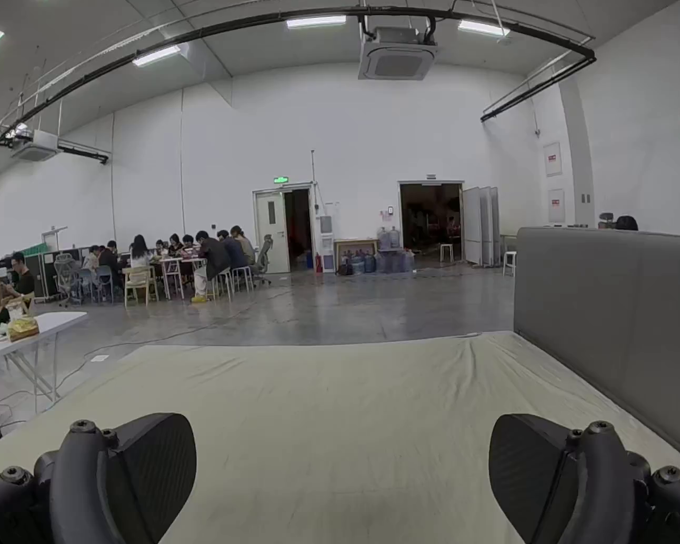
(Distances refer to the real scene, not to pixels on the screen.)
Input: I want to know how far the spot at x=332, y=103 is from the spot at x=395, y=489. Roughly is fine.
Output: ~25 ft
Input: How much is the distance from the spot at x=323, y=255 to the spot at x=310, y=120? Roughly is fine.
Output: ~11 ft
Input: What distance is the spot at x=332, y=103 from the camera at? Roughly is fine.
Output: ~21 ft
